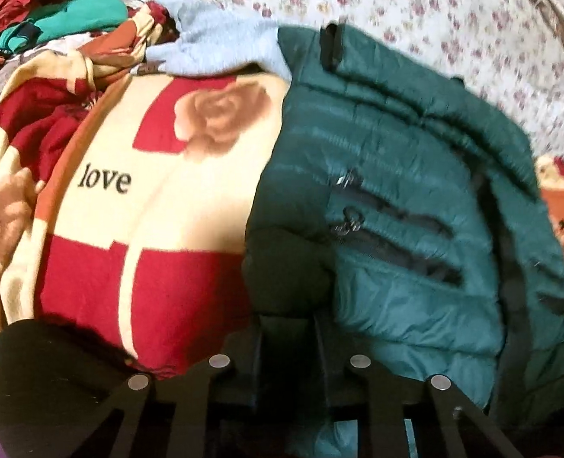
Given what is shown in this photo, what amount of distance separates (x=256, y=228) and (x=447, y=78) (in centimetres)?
40.1

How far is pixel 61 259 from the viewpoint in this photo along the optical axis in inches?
5.77

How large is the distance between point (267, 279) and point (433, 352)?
117 millimetres

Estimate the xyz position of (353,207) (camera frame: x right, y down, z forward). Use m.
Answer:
(0.047, -0.014, 0.173)

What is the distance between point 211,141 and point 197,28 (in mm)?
299

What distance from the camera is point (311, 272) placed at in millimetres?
117

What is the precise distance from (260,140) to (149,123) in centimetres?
11.4

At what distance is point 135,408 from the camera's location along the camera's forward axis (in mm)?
51

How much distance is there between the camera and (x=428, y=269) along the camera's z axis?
0.162 metres

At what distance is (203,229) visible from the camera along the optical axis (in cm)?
17.4

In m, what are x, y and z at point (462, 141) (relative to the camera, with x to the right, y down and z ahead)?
(0.225, -0.116, 0.269)

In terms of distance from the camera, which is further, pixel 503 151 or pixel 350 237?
pixel 503 151

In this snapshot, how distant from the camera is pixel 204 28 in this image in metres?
0.340

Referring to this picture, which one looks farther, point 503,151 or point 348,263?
point 503,151

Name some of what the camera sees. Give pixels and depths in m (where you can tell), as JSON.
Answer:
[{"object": "flowered sheet", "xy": [420, 12]}, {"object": "pale blue garment", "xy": [221, 47], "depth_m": 0.349}, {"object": "dark green quilted jacket", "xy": [412, 234], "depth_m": 0.176}]

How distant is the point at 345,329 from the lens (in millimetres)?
135

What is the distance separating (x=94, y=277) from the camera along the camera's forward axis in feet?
0.491

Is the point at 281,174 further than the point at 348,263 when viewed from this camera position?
Yes
